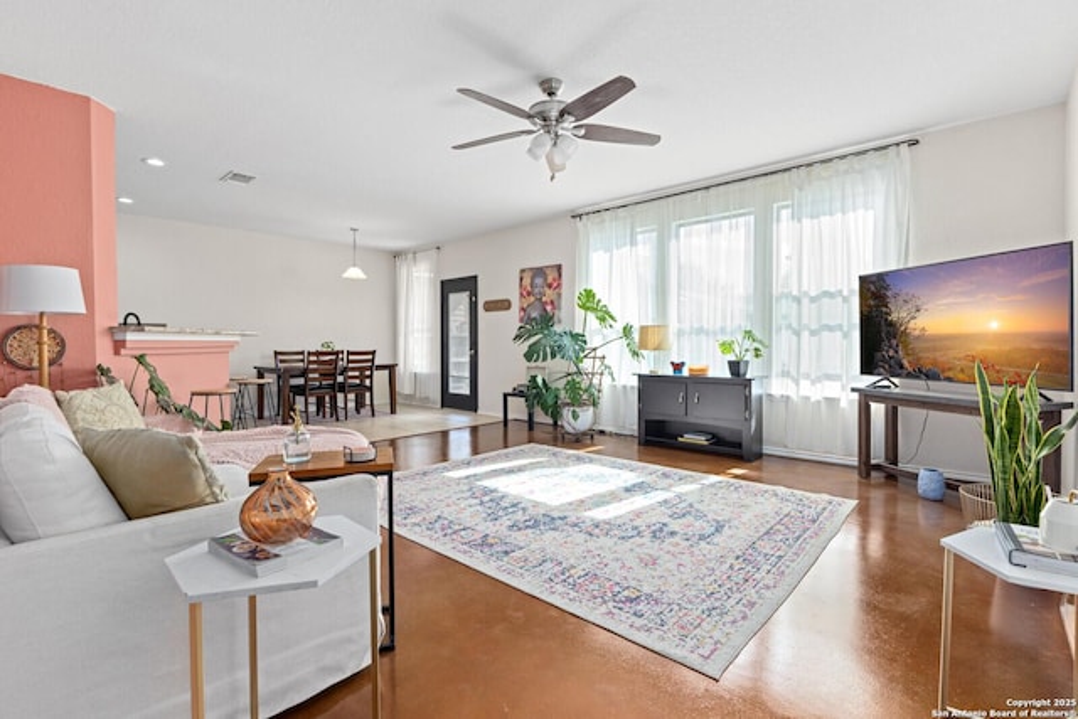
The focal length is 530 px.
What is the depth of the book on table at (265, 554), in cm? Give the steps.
Edges: (209, 549), (343, 543)
Physical span ≈ 29.0 cm
Apparent span = √((343 − 209)² + (549 − 543)²) = 134 px
Depth = focal length × physical span ÷ apparent span = 530 × 29.0 ÷ 134 = 114.7 cm
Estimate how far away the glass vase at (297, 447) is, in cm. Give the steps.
Edges: (296, 431), (296, 464)
Physical span ≈ 10.7 cm
Apparent span = 464 − 431 = 33 px
Depth = focal length × physical span ÷ apparent span = 530 × 10.7 ÷ 33 = 171.8 cm
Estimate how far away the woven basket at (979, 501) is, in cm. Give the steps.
Edges: (974, 482), (980, 521)
Physical span ≈ 20.7 cm
Apparent span = √((980 − 974)² + (521 − 482)²) = 39 px
Depth = focal length × physical span ÷ apparent span = 530 × 20.7 ÷ 39 = 281.3 cm
